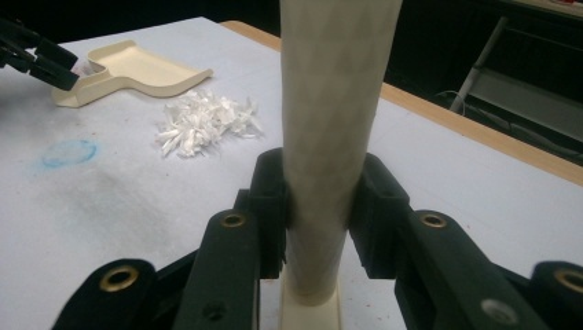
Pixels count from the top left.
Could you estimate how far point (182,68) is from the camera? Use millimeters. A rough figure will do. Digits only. 473
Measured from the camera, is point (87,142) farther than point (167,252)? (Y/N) Y
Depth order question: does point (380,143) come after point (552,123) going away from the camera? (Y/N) N
